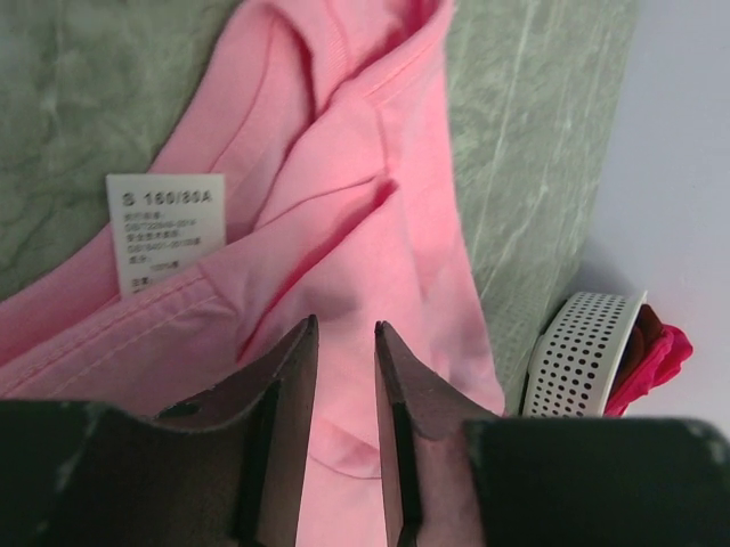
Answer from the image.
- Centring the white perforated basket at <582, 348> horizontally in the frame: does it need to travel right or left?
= left
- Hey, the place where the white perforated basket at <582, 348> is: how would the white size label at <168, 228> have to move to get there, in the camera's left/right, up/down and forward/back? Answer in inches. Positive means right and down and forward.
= [11.4, 3.6, 14.6]
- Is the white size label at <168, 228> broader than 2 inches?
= no
